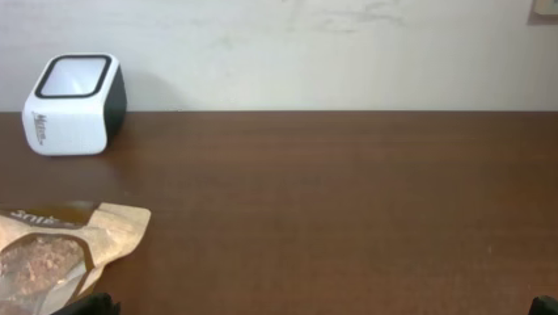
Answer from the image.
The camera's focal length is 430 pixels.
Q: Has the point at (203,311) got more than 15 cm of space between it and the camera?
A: Yes
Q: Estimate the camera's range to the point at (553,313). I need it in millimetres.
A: 80 mm
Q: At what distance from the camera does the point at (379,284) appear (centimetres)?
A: 32.9 cm
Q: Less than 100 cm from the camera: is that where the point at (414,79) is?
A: Yes
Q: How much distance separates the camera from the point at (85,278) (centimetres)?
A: 33.1 cm
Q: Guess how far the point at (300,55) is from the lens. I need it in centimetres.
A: 60.7 cm
